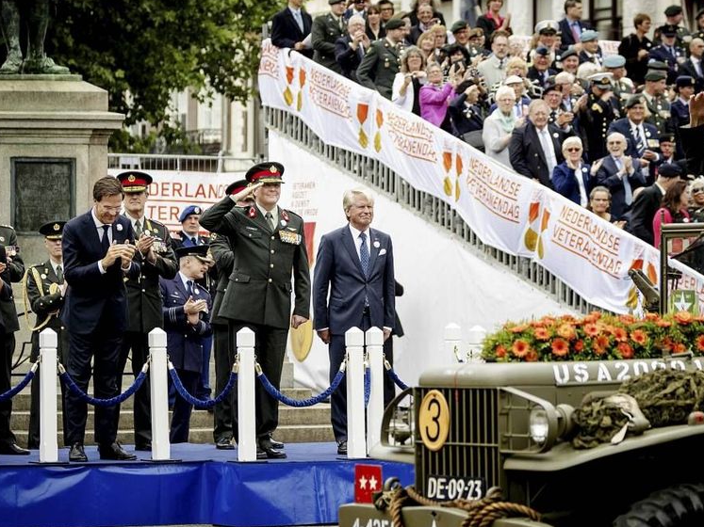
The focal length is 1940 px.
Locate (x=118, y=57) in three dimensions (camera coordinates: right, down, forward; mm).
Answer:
(-4502, -3966, 37374)

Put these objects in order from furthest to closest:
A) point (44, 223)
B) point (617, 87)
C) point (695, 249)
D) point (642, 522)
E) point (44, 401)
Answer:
point (617, 87) → point (44, 223) → point (44, 401) → point (695, 249) → point (642, 522)

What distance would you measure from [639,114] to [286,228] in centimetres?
796

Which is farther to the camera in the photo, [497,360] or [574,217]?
[574,217]

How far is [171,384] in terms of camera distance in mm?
17635

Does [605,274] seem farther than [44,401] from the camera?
Yes

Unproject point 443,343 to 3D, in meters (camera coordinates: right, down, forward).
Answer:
(0.98, 0.86, 20.83)

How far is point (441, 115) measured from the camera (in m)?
23.0

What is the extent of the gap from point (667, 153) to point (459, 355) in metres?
8.10

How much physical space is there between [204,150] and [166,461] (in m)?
53.2

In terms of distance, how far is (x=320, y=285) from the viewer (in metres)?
16.7

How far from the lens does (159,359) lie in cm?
1435

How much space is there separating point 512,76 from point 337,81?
219 centimetres

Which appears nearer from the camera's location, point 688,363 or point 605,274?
point 688,363

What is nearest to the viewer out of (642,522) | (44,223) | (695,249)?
(642,522)

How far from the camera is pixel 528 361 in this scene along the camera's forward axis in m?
9.06

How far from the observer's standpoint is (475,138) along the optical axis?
22917 mm

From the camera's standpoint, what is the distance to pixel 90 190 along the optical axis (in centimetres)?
1826

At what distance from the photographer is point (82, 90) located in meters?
18.3

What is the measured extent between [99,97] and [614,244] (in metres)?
5.30

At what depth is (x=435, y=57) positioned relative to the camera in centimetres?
2458

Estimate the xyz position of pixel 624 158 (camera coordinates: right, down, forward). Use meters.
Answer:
(2.99, -1.15, 21.23)

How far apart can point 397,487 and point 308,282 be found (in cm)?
666
